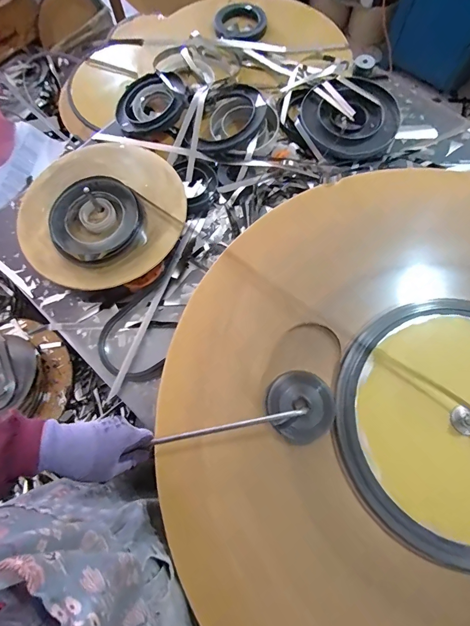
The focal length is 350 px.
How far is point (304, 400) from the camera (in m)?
0.477
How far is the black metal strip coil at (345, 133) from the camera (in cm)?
68.4
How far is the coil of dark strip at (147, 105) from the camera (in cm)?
71.0
